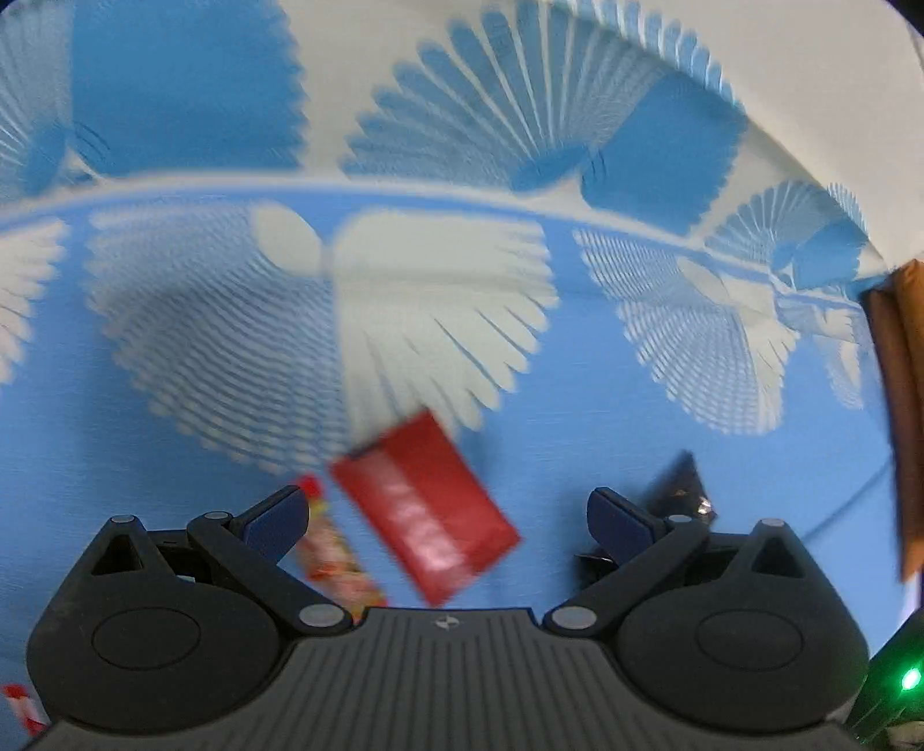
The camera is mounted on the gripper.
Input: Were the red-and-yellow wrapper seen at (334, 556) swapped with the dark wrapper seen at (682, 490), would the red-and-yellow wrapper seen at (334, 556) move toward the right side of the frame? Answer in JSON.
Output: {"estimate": "yes"}
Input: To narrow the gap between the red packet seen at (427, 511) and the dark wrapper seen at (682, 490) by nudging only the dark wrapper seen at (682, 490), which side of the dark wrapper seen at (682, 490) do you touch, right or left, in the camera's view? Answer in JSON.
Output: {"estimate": "right"}
